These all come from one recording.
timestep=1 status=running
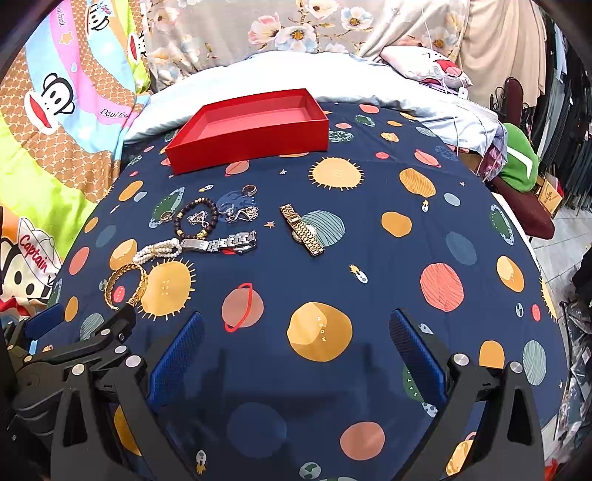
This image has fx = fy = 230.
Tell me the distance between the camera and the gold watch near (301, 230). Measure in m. 0.216
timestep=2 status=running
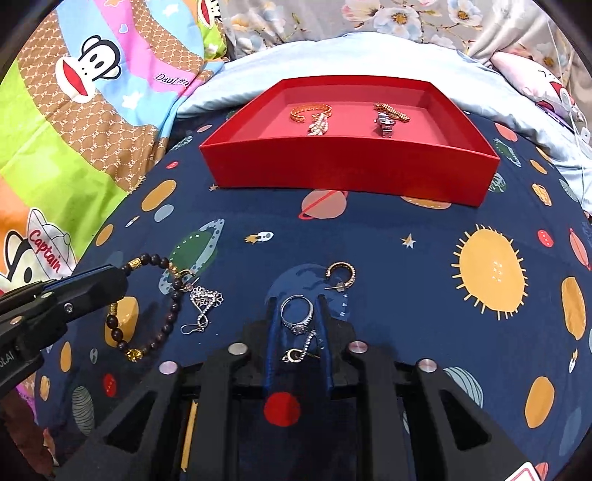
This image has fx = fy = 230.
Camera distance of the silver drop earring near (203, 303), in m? 0.141
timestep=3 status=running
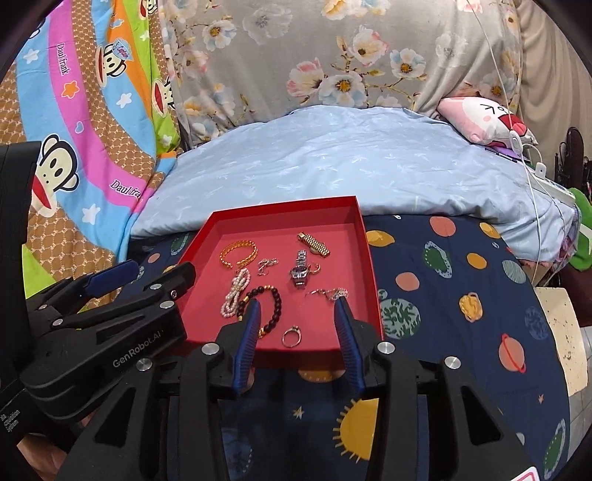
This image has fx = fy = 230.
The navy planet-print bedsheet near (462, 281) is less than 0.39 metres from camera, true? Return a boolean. True
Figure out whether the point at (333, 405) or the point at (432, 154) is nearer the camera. point at (333, 405)
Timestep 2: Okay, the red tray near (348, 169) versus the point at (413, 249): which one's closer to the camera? point at (413, 249)
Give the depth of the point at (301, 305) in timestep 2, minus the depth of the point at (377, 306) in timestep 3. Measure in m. -0.050
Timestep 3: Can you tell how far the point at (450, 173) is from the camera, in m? 0.403
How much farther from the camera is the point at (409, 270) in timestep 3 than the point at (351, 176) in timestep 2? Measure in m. 0.101
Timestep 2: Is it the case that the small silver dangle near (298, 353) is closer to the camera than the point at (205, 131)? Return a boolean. True
